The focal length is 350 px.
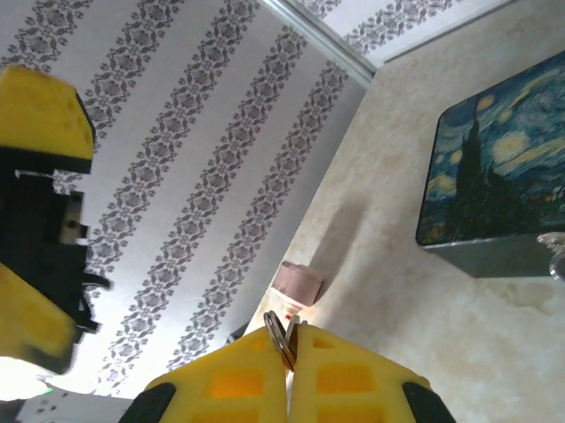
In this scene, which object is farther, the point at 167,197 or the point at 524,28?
the point at 167,197

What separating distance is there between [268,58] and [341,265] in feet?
1.672

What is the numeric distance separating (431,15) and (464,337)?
582 millimetres

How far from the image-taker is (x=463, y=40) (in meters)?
0.585

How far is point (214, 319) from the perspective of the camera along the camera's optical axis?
797 mm

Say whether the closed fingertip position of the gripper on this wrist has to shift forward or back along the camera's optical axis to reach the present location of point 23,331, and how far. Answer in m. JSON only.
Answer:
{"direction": "forward", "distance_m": 0.029}

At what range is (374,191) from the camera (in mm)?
597

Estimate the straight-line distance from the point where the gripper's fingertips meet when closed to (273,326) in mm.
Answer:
12

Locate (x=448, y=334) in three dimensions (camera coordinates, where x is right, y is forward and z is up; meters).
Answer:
(0.173, 0.361, -0.130)

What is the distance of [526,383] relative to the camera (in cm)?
28.3

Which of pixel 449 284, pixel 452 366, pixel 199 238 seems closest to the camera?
pixel 452 366

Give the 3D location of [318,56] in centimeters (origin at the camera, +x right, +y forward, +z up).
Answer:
(8.3, 83.6, 37.7)

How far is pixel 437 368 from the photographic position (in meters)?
0.353

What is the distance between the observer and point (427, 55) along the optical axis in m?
0.662

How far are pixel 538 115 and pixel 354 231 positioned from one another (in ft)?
1.107

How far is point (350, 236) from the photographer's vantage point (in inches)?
23.45

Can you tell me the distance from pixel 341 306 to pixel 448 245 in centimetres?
25.4

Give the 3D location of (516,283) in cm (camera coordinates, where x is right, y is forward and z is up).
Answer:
(22.2, 32.7, -6.9)

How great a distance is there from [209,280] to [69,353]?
2.103ft

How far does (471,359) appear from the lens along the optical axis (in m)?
0.328

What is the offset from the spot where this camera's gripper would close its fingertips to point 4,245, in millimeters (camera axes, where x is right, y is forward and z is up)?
(-150, 89, 17)

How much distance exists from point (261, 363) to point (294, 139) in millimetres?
790

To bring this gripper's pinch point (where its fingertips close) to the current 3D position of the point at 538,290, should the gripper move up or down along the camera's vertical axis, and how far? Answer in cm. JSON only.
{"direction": "down", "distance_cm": 3.6}

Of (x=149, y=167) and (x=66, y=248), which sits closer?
(x=66, y=248)

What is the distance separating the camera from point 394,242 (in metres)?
0.496

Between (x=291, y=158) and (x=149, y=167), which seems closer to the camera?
(x=149, y=167)

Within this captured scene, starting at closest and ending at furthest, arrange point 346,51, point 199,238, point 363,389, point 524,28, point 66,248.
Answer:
1. point 363,389
2. point 66,248
3. point 524,28
4. point 199,238
5. point 346,51
